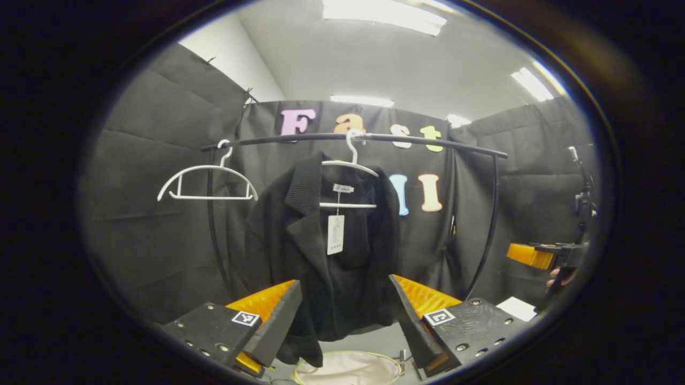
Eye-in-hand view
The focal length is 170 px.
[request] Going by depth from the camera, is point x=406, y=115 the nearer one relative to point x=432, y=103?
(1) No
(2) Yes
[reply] (2) Yes
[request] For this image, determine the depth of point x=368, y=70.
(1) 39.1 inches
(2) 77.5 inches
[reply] (2) 77.5 inches
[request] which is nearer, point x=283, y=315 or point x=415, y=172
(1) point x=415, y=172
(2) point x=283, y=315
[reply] (2) point x=283, y=315
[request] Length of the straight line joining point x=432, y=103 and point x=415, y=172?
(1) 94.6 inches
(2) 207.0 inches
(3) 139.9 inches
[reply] (1) 94.6 inches
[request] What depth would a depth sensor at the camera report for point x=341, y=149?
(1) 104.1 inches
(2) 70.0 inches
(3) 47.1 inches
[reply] (3) 47.1 inches
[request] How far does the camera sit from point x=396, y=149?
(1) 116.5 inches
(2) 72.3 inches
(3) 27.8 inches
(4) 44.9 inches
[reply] (4) 44.9 inches
